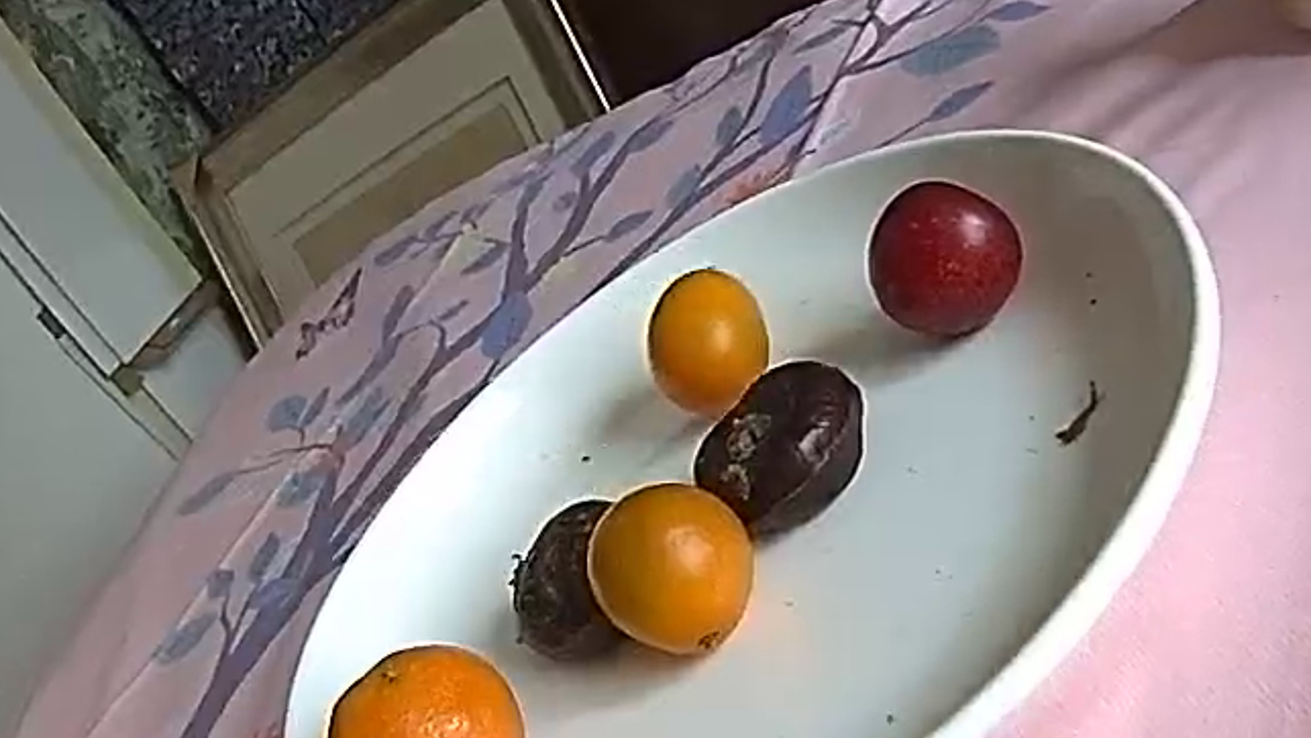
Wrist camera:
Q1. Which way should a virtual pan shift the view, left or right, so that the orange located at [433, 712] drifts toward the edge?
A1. right

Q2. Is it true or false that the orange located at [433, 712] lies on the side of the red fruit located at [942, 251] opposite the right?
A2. true

